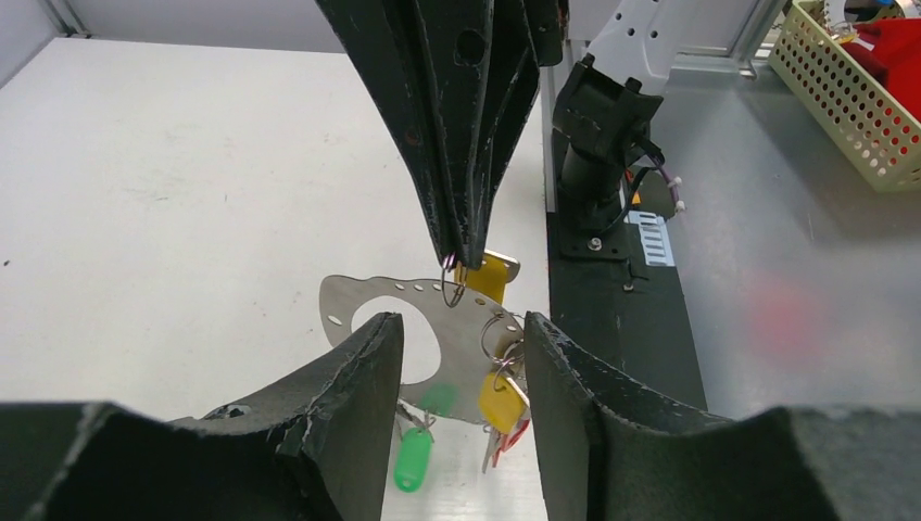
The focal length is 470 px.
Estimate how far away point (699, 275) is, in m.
0.472
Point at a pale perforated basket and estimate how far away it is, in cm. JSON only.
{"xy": [858, 98], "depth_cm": 55.2}
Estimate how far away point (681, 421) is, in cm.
6.5
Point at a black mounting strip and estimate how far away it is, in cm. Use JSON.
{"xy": [614, 327], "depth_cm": 43.2}
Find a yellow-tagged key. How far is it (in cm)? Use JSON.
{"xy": [493, 277], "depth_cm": 19.5}
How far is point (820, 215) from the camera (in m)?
0.527
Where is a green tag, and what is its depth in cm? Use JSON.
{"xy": [413, 457], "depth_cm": 34.8}
